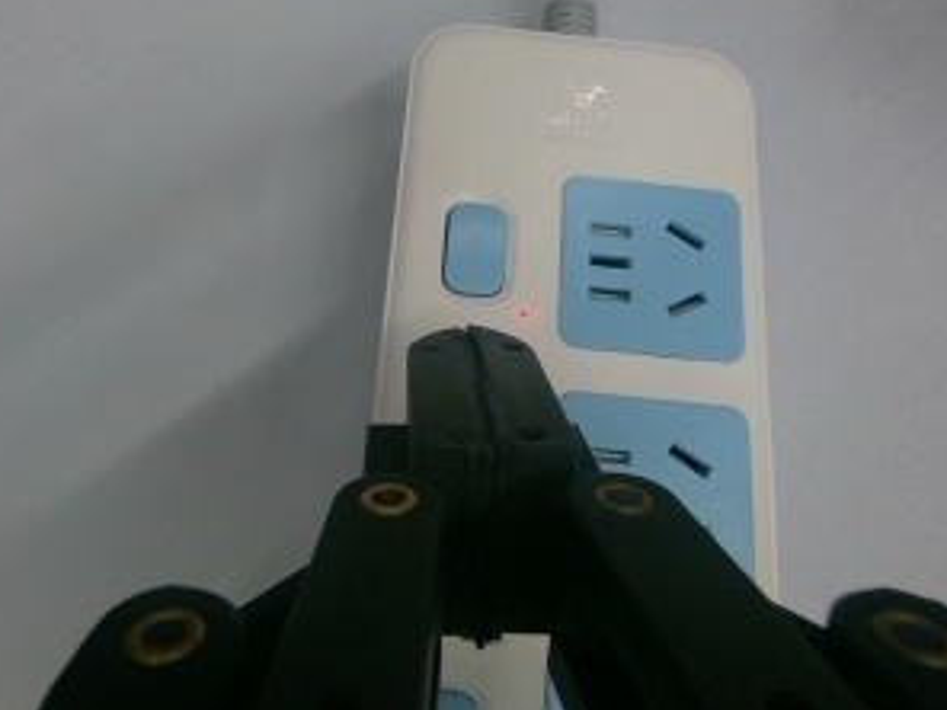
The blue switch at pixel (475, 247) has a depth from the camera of 13 centimeters.
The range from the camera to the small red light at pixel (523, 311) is 12 centimeters.
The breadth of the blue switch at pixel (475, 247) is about 1 centimeter.
